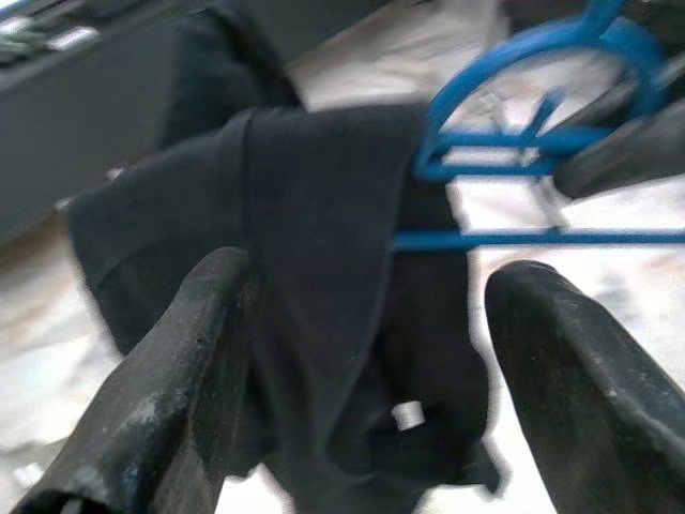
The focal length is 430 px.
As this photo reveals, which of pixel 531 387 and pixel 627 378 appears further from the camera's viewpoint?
pixel 531 387

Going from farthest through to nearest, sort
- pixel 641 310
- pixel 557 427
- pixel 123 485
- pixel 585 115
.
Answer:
pixel 641 310
pixel 585 115
pixel 557 427
pixel 123 485

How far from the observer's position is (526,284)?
0.086 meters

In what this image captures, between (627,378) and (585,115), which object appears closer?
(627,378)

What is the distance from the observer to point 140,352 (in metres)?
0.063

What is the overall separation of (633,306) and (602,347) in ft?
3.126

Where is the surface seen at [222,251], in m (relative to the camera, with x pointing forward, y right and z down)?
(0.094, -0.026, -0.002)

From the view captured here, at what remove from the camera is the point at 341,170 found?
14.4 cm

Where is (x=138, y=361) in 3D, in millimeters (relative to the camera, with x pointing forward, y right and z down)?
(62, -29, 15)

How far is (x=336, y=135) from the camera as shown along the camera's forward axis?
14.1 centimetres

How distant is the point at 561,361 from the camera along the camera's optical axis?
0.229ft

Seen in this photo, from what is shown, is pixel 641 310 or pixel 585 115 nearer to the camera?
pixel 585 115

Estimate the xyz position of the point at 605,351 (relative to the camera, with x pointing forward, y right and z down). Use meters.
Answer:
(0.063, 0.039, 0.014)

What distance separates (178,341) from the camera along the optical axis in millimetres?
63

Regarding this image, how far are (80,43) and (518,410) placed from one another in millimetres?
1229

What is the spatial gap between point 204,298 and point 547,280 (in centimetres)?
6.6

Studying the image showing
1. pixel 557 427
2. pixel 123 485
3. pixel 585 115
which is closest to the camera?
pixel 123 485

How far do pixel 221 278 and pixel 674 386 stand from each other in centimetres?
7.5

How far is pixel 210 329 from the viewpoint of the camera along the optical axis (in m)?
0.067

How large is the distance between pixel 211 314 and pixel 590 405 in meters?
0.060

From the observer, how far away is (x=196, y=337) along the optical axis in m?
0.064

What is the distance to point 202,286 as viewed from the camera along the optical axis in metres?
0.077
